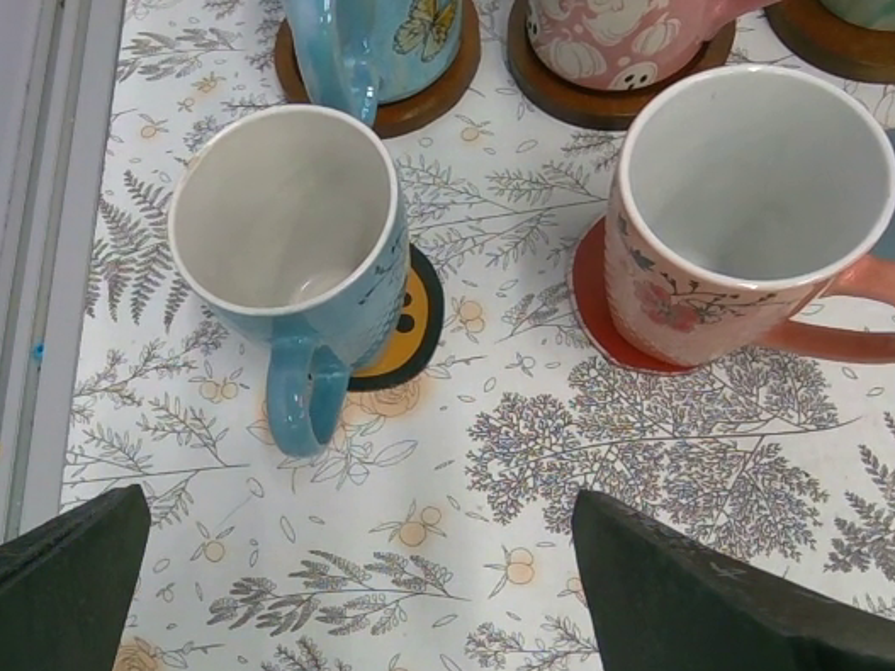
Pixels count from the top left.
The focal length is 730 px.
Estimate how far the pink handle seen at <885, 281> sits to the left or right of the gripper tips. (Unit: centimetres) right by 16.7 cm
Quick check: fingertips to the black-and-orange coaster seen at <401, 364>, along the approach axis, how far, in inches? 6.1 in
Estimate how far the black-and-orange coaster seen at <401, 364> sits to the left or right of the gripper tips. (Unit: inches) right by 0.7 in
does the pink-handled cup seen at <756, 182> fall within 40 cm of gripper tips yes
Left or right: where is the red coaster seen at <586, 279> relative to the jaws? right
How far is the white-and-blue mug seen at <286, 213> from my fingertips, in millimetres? 193 mm
